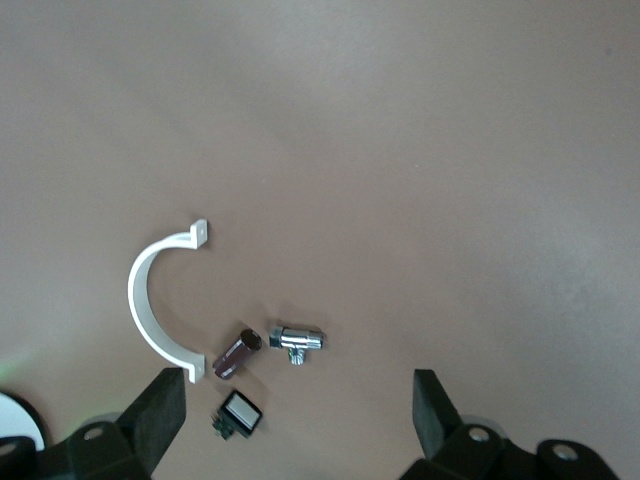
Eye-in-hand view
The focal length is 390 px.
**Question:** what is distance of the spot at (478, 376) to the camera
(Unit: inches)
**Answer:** 16.0 in

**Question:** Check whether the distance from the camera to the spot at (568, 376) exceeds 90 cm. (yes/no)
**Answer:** no

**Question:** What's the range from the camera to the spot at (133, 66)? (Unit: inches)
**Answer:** 15.8 in

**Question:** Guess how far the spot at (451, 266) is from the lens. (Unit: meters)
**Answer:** 0.383 m

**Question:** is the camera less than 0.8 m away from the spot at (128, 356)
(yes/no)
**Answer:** yes

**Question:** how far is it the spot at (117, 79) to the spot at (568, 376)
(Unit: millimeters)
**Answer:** 559 mm

